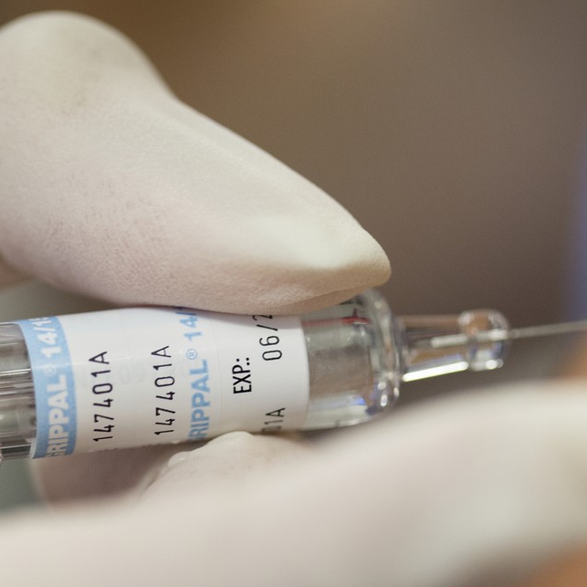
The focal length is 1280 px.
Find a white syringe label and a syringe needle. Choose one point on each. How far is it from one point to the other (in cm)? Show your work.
White syringe label: at (163, 375), depth ~ 8.4 cm
Syringe needle: at (560, 328), depth ~ 9.7 cm
Gap across the image ~ 3.0 cm
Depth gap = 9.7 - 8.4 = 1.3 cm
Straight-line distance = sqrt(gap across the image**2 + depth gap**2) = sqrt(3.0**2 + 1.3**2) = 3.3 cm
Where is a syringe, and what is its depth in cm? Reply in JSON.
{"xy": [119, 382], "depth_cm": 8.4}
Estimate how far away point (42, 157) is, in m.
0.096
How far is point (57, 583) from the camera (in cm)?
6.3
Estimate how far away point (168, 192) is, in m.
0.090
